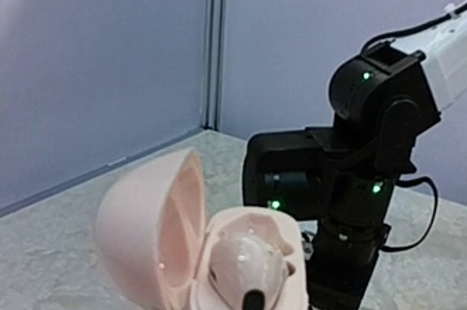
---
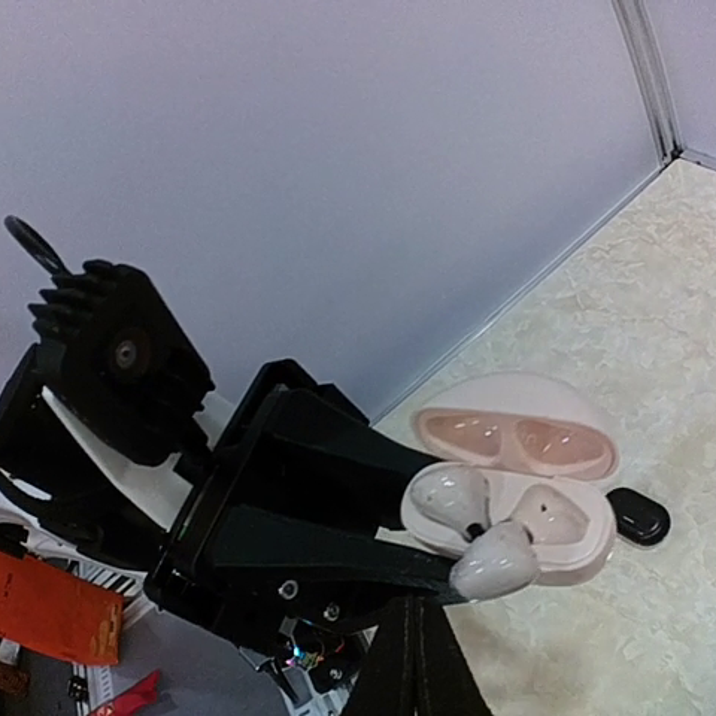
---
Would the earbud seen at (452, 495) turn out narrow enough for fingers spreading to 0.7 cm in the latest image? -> no
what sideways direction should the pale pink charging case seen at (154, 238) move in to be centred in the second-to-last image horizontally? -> right
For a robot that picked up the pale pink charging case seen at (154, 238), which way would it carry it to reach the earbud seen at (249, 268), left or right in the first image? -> right
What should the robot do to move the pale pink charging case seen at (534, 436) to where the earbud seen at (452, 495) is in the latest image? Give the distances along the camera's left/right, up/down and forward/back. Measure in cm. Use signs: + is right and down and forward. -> -1.7, 1.3, 0.1
